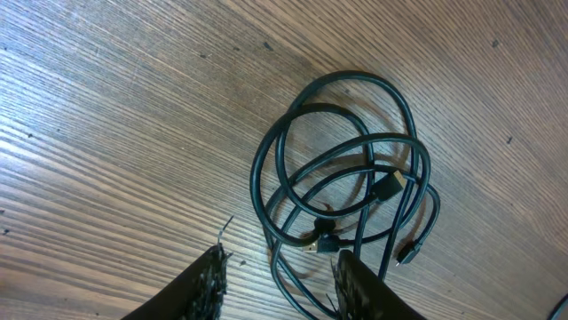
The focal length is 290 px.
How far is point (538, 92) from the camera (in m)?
0.23
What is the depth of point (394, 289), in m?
0.31
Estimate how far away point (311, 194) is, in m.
0.21
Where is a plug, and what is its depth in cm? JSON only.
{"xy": [411, 249], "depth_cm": 27.6}
